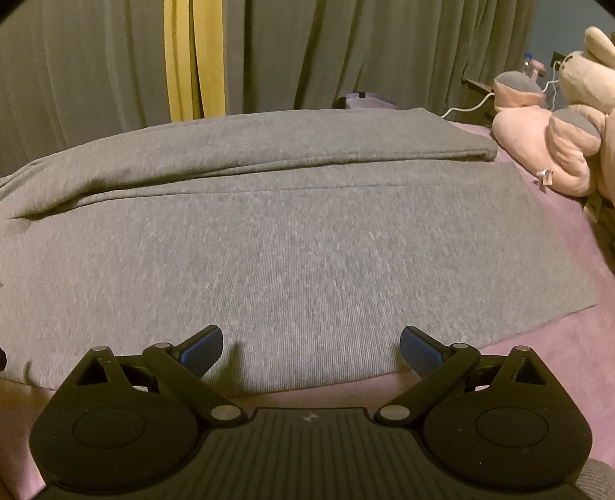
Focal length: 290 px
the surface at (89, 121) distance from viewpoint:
32.2 inches
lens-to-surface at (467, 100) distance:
46.4 inches
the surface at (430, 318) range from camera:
7.0 inches
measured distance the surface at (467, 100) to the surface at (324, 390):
62.6 inches
